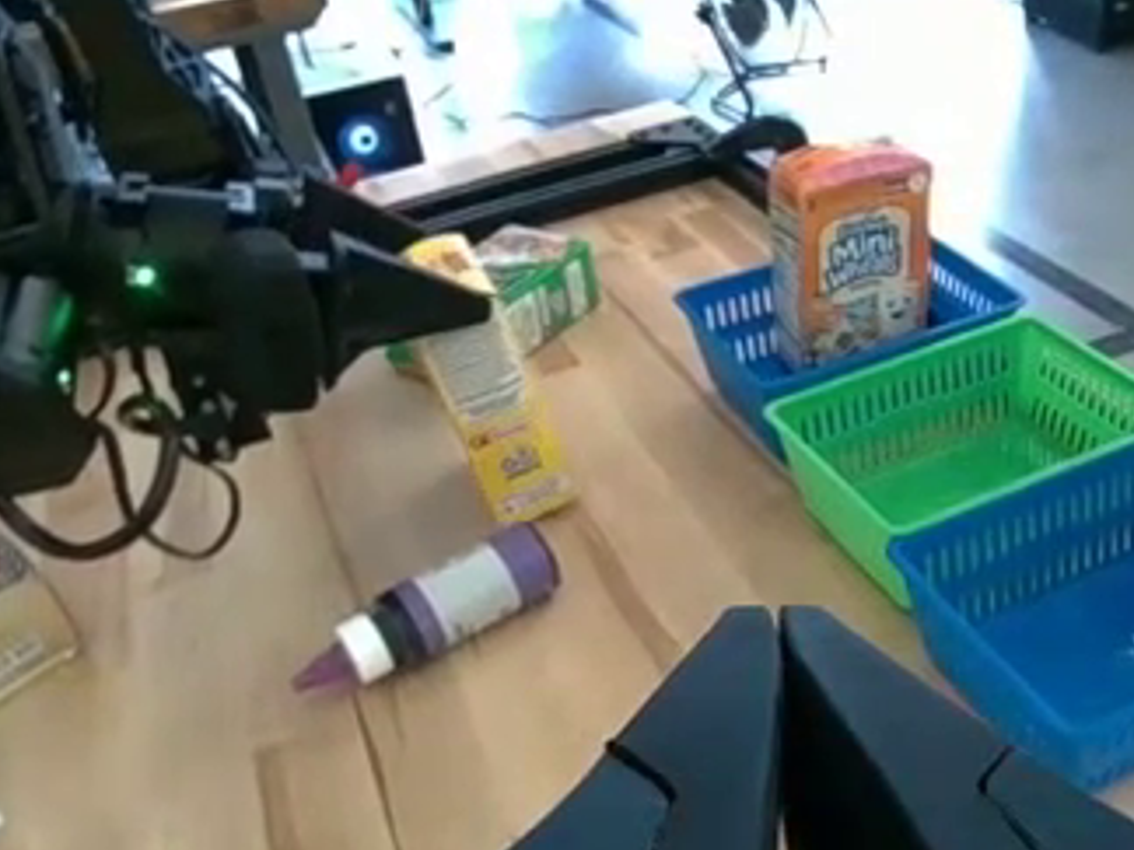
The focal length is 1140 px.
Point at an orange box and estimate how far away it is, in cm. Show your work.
Position in the image: (852, 246)
Opposite edges: (775, 255), (929, 255)
Span in the image = 929 − 775 = 154 px
Actual span ≈ 7.9 cm
Depth = focal length × actual span ÷ span in the image = 1140 × 7.9 ÷ 154 = 58.5 cm
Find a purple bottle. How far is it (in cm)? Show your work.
Position in the image: (495, 582)
Opposite edges: (295, 683), (550, 550)
Span in the image = √((550 − 295)² + (683 − 550)²) = 288 px
Actual span ≈ 11.8 cm
Depth = focal length × actual span ÷ span in the image = 1140 × 11.8 ÷ 288 = 46.7 cm
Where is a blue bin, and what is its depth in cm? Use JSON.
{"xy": [1055, 578], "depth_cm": 47.8}
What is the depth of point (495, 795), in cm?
43.1
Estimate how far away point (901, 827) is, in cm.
6.5
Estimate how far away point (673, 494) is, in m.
0.567
